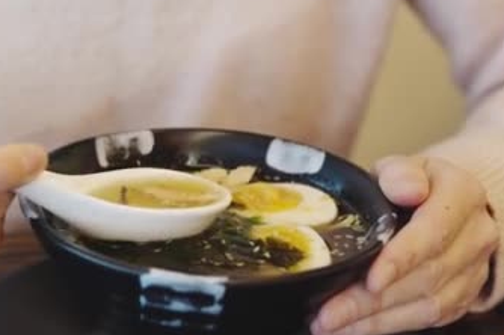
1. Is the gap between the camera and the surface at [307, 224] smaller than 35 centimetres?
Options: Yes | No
No
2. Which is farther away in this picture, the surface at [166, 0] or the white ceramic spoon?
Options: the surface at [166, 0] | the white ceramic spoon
the surface at [166, 0]
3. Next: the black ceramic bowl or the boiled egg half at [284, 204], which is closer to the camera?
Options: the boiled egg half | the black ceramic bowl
the black ceramic bowl
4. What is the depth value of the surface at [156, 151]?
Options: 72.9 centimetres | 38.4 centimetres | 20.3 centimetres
72.9 centimetres
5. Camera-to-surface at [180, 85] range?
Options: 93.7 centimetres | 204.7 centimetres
93.7 centimetres
